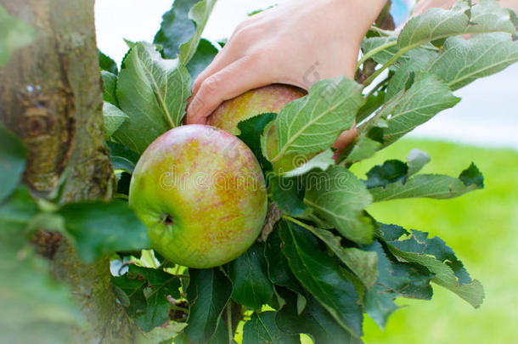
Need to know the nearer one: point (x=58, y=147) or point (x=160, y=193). Out of point (x=58, y=147) and point (x=160, y=193), closest to the camera is point (x=58, y=147).
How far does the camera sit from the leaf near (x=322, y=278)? Seen from the camera, the leaf near (x=322, y=278) lies at a depth of 40.0 centimeters.
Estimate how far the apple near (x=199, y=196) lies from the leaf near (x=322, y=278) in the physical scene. The 3D distance between the leaf near (x=322, y=278) and the apple near (x=199, y=196) comes to 8.6 centimeters.
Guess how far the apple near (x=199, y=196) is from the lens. Seen from the camera, the apple near (x=199, y=196) lies at a depth of 39.9 centimeters.
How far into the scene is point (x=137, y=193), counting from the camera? The estimated depth of point (x=137, y=193) from the camera is 40.9 centimeters.
